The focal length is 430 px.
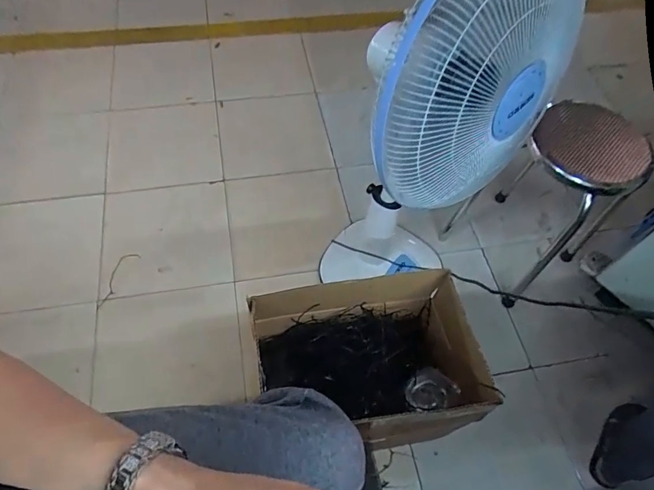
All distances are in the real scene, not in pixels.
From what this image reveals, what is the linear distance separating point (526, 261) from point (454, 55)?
0.999 meters

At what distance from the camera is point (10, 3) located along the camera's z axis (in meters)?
1.911

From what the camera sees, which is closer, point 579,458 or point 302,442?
point 302,442

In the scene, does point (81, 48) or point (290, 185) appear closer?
point (290, 185)

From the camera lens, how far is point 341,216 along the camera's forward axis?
1454 millimetres

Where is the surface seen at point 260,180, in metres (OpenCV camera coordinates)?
(-0.239, -0.227, 1.541)

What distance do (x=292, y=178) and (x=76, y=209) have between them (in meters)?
0.722

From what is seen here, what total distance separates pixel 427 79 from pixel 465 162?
0.641 feet

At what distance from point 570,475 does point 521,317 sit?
415mm

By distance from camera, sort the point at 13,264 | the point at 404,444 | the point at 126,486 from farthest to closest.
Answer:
the point at 13,264, the point at 404,444, the point at 126,486

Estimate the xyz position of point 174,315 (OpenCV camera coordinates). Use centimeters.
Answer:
(-45.9, 21.3, 128.0)

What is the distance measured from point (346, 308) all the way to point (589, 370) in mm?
743

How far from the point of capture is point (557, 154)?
3.927ft

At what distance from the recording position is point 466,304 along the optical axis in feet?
4.454

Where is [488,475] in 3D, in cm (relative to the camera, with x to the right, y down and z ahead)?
(40.7, 58.4, 109.2)

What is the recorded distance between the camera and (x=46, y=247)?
133.4cm

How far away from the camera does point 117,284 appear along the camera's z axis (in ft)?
4.268

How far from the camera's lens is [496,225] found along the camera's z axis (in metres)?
1.467

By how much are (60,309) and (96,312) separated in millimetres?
102

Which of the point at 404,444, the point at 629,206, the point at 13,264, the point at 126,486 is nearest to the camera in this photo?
the point at 126,486

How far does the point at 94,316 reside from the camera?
125.6 cm

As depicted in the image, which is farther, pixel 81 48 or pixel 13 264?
pixel 81 48

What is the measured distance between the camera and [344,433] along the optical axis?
445 millimetres
